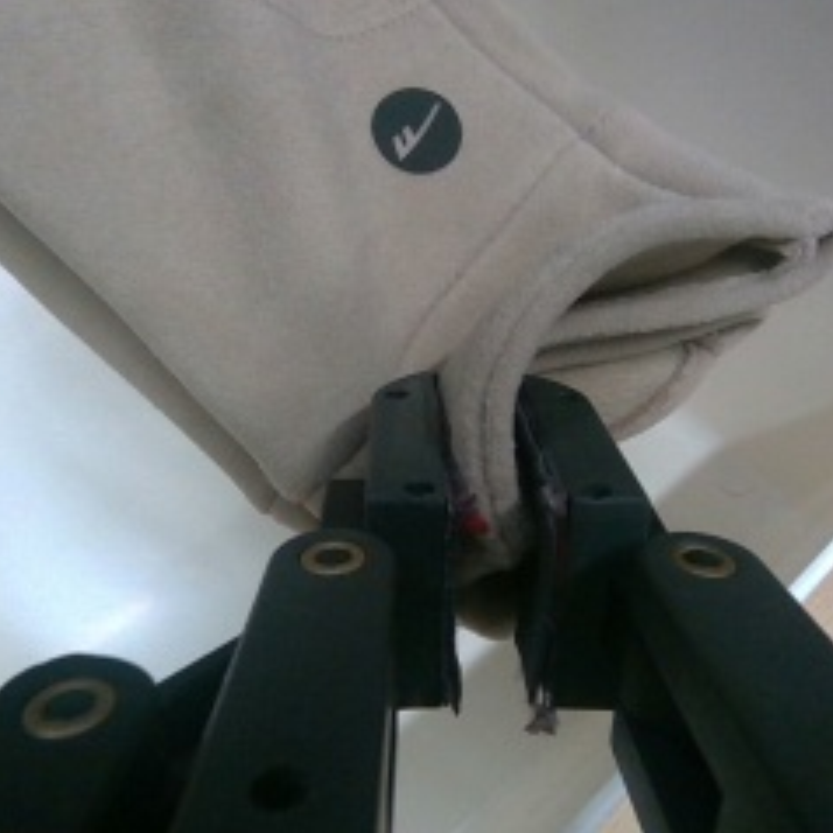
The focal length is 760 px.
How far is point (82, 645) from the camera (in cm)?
18.7
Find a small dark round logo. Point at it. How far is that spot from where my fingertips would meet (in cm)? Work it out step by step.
Where the fingertips would meet: pixel (467, 467), depth ≈ 11.4 cm
Small dark round logo: pixel (414, 120), depth ≈ 16.0 cm
Ahead = object depth - fingertip depth = 16.0 - 11.4 = 4.6 cm
Right of the fingertips ≈ -0.7 cm
Down from the fingertips ≈ -7.0 cm
Distance = √(ahead² + right² + down²) = √(4.6² + (-0.7)² + (-7.0)²) = 8.4 cm
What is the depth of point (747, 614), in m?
0.064
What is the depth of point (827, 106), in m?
0.292
